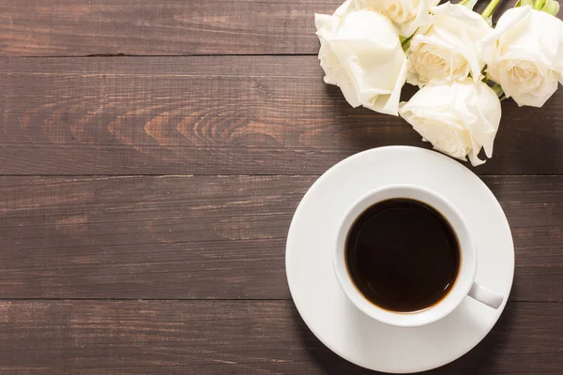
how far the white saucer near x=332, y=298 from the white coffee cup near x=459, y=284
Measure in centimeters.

8.3 centimeters

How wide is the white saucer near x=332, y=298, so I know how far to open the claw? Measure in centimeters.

14.8 centimeters

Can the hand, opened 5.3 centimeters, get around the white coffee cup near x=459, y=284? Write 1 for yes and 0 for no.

0

